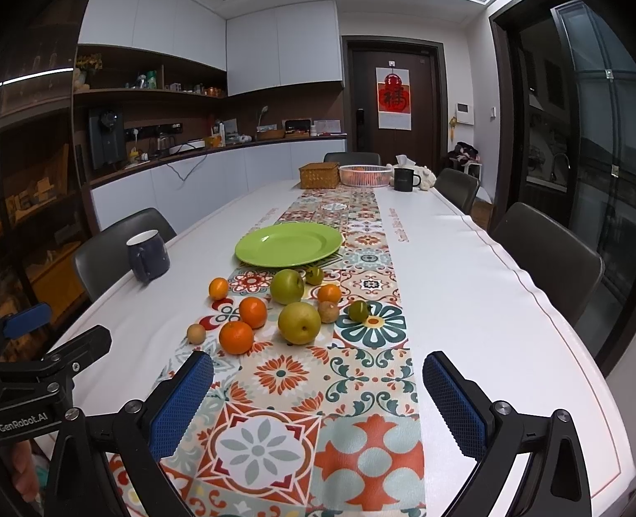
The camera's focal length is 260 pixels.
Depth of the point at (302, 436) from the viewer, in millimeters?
Maybe 183 mm.
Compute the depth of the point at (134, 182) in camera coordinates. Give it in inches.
About 37.9 in from the camera.
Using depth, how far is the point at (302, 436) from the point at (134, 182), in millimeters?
Around 1281 mm, point to point.
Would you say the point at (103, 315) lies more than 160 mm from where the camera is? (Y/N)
Y
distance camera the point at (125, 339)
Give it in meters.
The camera is 0.291 m from the point at (125, 339).
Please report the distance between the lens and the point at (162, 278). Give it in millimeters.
Roughly 454 mm from the viewpoint.
